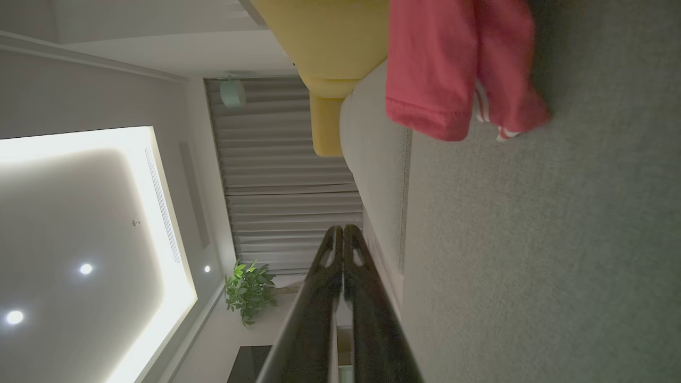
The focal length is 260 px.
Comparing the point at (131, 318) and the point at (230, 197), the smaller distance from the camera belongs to the point at (131, 318).
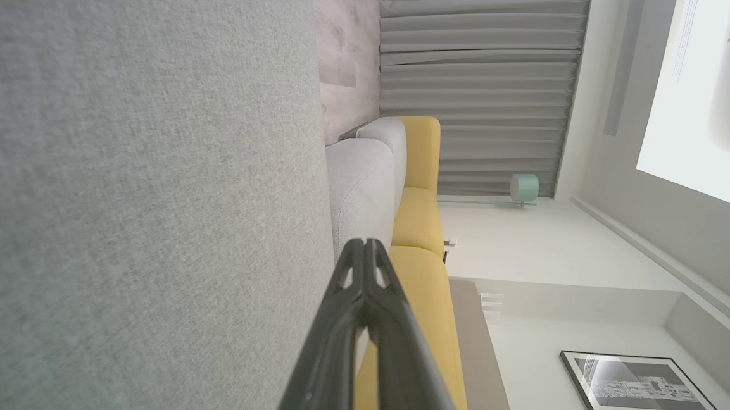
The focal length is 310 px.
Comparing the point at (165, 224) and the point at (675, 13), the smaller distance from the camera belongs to the point at (165, 224).
